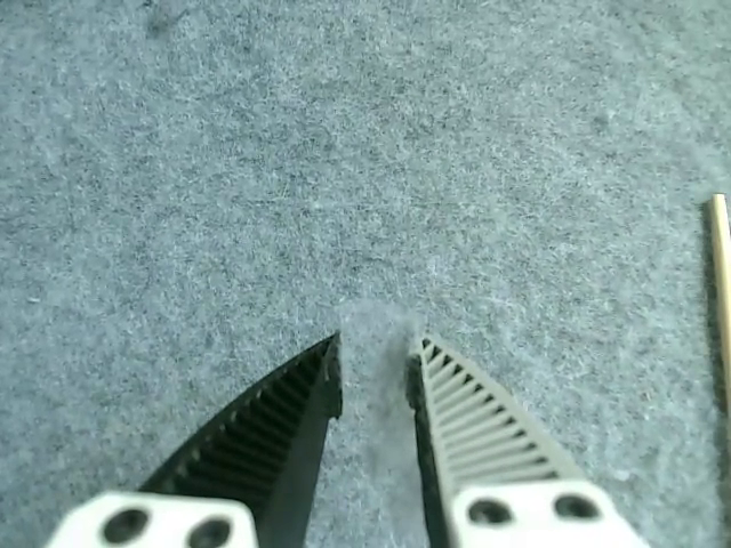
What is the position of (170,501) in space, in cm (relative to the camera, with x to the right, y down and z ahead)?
(-2.8, 3.3, 7.5)

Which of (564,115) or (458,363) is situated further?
(564,115)

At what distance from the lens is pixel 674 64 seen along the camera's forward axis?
7.82 inches

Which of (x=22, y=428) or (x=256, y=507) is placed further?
(x=22, y=428)

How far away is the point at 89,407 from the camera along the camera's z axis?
178 mm

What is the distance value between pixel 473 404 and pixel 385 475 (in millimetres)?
81

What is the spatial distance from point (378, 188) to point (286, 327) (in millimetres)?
61

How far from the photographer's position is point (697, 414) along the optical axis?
0.17m

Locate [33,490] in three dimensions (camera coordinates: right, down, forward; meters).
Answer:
(-0.111, 0.072, 0.173)

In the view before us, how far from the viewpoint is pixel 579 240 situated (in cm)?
18.6

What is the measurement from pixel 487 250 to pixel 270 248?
7.9cm

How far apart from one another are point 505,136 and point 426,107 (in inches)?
1.24

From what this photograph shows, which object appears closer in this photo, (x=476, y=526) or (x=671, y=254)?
(x=476, y=526)

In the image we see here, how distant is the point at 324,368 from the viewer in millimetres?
126

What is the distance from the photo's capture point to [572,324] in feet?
0.59

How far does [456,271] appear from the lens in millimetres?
185

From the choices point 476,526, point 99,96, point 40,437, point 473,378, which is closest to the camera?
point 476,526

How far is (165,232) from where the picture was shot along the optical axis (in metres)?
0.19

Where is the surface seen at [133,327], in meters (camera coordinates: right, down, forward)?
(-0.082, 0.018, 0.184)

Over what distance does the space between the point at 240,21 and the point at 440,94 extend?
8.4 centimetres

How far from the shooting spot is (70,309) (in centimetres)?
18.5

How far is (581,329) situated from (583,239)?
0.107 feet

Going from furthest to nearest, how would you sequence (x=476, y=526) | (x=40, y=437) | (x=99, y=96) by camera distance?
(x=99, y=96), (x=40, y=437), (x=476, y=526)
